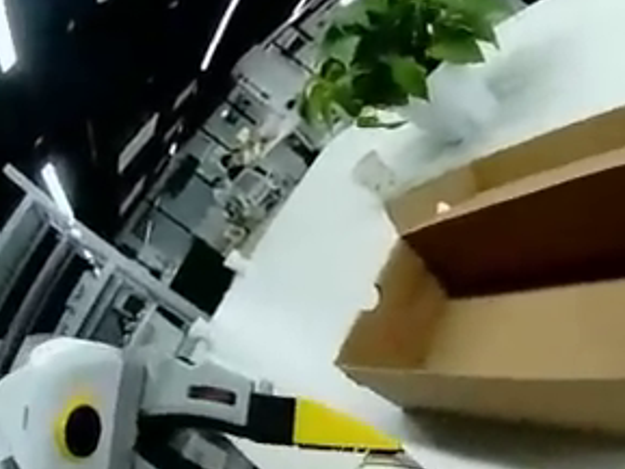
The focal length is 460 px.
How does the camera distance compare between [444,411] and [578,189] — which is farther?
[444,411]

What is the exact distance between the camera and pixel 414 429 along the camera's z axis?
0.388 meters

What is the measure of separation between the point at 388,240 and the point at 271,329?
0.362 meters

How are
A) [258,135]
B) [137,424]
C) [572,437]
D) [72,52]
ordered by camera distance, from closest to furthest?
[137,424] < [572,437] < [72,52] < [258,135]

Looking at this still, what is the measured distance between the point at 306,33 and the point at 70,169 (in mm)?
3486

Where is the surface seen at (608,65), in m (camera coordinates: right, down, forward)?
(0.385, -0.246, 0.497)

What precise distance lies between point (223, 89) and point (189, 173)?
50.33 inches

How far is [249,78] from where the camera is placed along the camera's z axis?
621.2 centimetres

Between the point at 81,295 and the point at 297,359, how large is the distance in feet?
9.967

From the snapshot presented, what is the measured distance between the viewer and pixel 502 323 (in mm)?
375

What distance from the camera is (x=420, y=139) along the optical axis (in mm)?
935

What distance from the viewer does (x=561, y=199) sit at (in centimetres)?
29.5

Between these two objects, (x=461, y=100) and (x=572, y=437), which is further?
(x=461, y=100)

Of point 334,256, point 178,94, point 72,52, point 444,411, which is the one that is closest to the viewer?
point 444,411

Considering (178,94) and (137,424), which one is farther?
(178,94)

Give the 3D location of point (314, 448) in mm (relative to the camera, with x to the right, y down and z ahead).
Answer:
(-2, 93, 184)

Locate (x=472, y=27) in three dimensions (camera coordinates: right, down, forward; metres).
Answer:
(0.236, -0.338, 0.642)

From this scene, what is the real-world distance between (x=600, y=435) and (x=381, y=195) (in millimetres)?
649

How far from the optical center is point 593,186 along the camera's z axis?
0.269m

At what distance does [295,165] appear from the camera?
6.415m

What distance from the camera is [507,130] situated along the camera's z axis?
62.4 centimetres

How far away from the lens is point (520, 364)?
325 millimetres

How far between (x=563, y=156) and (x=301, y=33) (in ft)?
20.069
